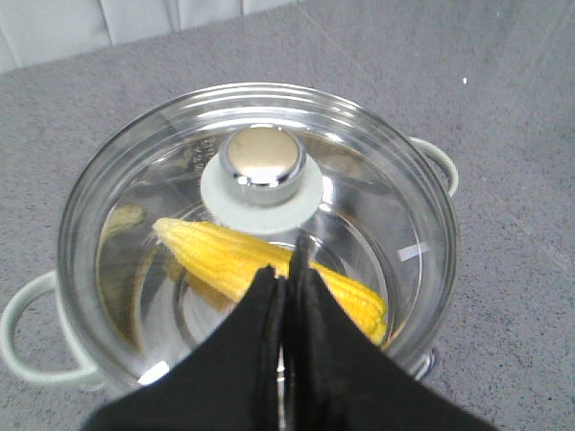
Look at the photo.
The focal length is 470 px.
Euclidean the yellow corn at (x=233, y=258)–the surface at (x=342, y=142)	4.7 inches
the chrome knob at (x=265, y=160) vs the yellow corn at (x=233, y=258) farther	the yellow corn
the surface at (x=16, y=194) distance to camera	18.8 inches
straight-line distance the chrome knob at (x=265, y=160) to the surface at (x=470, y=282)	10.6 inches
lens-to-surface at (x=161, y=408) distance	2.3 inches
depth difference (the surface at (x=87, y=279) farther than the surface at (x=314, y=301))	6.8 inches
